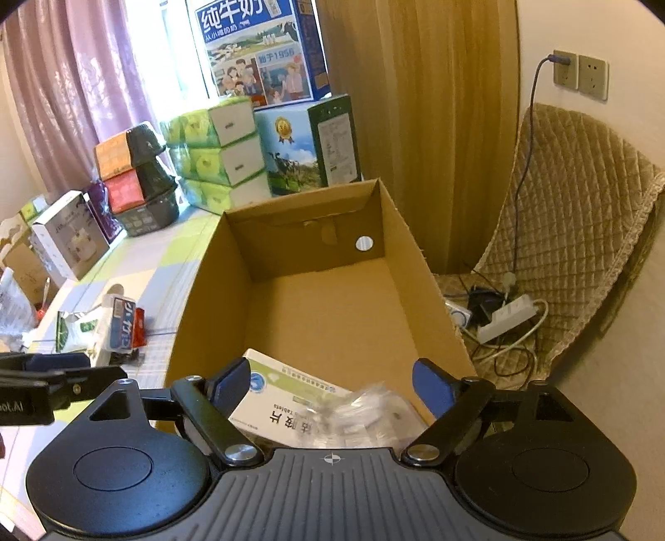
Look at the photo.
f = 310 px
Give me the depth of the medicine box at (x=287, y=395).
25.4 cm
What's the distance from my viewpoint to the cardboard box at (x=328, y=300)?
41.7 cm
How far is point (x=385, y=281) to the cardboard box at (x=328, y=300)?
8.4 cm
